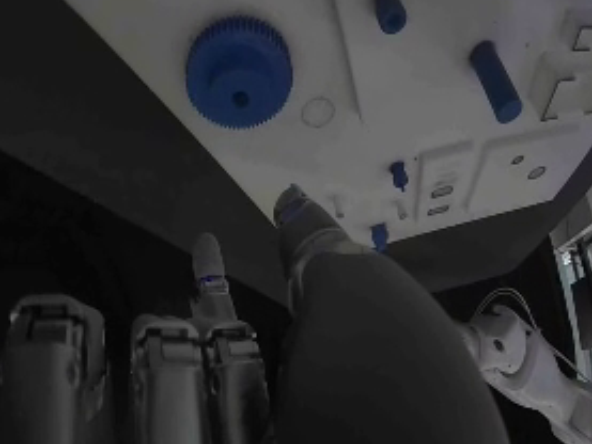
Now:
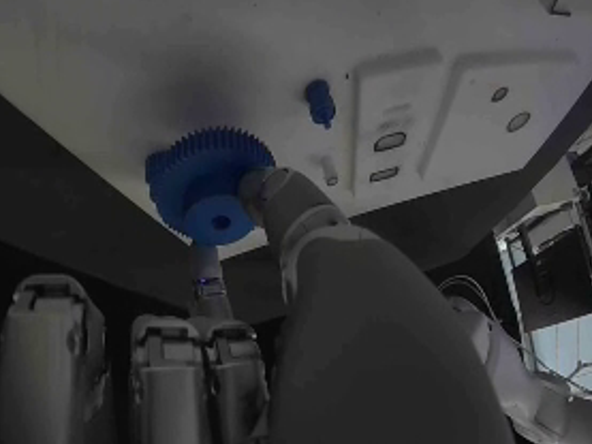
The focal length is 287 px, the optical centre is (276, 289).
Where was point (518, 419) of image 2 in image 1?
[553, 419]
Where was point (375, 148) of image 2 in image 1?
[431, 195]
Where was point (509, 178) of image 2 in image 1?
[546, 206]
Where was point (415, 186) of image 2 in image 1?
[461, 216]
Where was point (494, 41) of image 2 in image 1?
[510, 130]
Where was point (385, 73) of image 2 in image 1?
[438, 158]
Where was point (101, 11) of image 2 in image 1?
[289, 129]
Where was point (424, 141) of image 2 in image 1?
[466, 189]
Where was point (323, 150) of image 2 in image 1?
[397, 196]
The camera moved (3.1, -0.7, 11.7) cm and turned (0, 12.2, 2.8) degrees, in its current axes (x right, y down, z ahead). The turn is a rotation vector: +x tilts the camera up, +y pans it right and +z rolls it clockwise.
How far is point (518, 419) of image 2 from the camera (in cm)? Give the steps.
Match in image 1: (553, 419)
Lens distortion: too large to triangulate
Depth ≈ 38.2 cm
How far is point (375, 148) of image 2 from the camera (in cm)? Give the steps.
Match in image 1: (431, 195)
Lens distortion: too large to triangulate
Depth ≈ 18.6 cm
